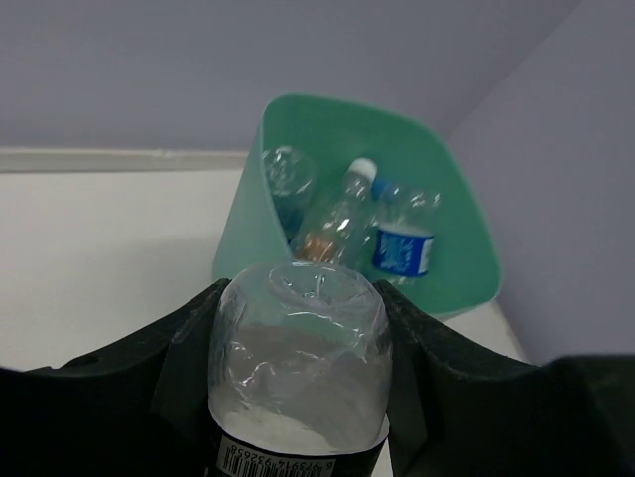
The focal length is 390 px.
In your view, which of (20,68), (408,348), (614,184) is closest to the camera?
(408,348)

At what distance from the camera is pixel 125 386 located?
0.06 meters

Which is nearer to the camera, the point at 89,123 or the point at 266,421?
the point at 266,421

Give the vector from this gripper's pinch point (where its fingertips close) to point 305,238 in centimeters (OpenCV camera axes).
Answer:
(-0.8, -2.2, 21.4)

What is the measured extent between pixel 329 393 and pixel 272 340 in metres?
0.02

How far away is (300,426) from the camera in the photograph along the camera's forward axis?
9.6 centimetres

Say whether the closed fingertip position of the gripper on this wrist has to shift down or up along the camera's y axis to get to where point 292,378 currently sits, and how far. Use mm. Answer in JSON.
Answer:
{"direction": "down", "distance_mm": 19}

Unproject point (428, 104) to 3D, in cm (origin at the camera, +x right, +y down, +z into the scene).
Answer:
(19.4, -25.0, 69.4)

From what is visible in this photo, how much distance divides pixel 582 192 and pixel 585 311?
190 millimetres

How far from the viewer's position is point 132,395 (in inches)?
2.62

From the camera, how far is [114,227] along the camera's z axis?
47.2cm

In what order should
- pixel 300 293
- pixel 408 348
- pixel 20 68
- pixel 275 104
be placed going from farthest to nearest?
pixel 20 68 → pixel 275 104 → pixel 300 293 → pixel 408 348

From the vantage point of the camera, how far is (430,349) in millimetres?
80

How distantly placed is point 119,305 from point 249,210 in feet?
0.75

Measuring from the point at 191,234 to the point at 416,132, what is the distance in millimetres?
309

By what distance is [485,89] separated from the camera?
27.88 inches

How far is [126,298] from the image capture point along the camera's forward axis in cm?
43.7

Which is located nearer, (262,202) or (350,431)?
(350,431)

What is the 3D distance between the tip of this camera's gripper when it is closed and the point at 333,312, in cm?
4.0

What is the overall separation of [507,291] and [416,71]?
43.1cm

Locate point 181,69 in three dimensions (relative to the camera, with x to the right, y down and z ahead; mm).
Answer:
(-168, -210, 463)

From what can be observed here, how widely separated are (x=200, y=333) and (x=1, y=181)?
485mm

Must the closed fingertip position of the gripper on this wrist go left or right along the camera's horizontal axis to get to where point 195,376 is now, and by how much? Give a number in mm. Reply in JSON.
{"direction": "left", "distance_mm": 26}

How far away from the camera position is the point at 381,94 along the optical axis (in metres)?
0.63

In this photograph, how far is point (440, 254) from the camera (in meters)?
0.39

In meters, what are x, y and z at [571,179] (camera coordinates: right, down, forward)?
(0.403, -0.104, 0.615)

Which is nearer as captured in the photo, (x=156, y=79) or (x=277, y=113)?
(x=277, y=113)
